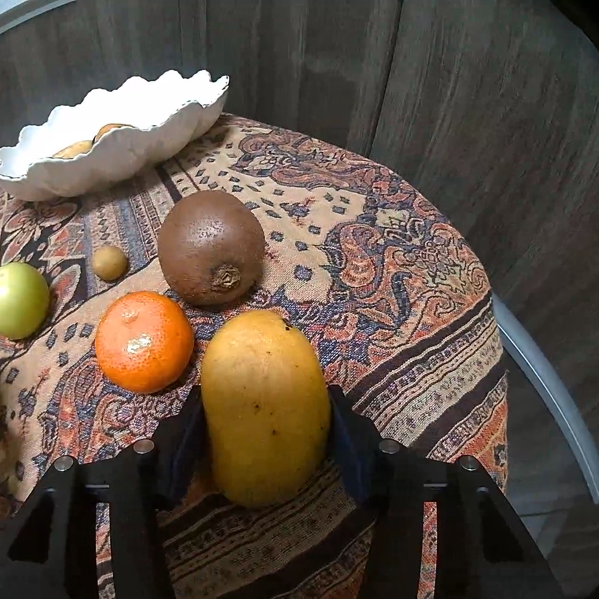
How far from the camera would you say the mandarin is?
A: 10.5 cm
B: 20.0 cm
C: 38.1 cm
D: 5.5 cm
A
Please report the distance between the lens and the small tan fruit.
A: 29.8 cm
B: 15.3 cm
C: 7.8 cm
B
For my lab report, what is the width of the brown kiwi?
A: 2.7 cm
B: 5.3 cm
B
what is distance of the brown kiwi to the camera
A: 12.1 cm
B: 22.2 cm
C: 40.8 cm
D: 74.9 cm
A
